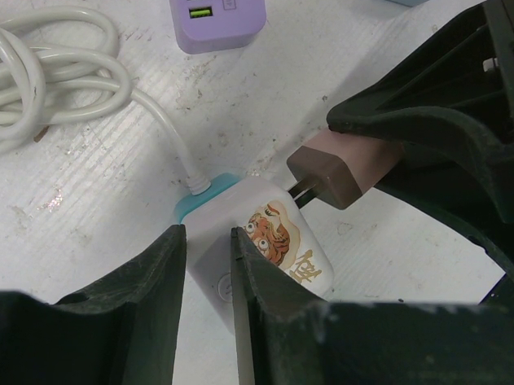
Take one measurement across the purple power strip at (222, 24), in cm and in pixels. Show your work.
Physical span ≈ 5.0 cm
Opposite edges: (174, 24), (264, 24)
Span in the image = 264 - 174 = 90 px
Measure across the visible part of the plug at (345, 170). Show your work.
Physical span ≈ 4.0 cm
Opposite edges: (316, 136), (364, 193)
Span in the image = √((364 - 316)² + (193 - 136)²) = 75 px
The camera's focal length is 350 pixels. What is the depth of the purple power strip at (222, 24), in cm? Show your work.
Distance = focal length × physical span / span in the image = 350 × 5.0 / 90 = 19.4 cm
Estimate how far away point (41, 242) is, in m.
0.225
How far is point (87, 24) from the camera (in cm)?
20.7
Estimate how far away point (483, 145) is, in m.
0.084
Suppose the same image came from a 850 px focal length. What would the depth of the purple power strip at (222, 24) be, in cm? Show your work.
Distance = focal length × physical span / span in the image = 850 × 5.0 / 90 = 47.2 cm
